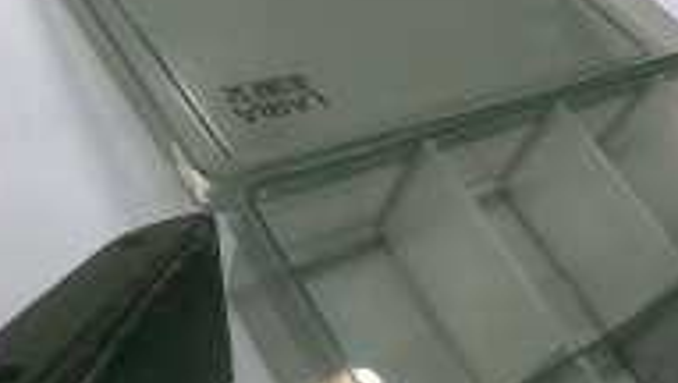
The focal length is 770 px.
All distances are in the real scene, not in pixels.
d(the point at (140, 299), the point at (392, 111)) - 180 millimetres
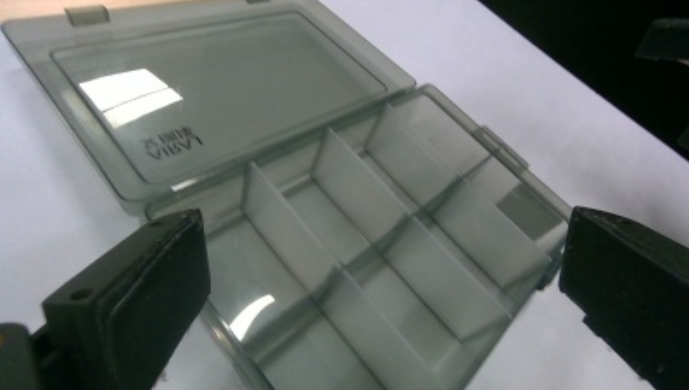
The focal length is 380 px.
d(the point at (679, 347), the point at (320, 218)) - 166 millimetres
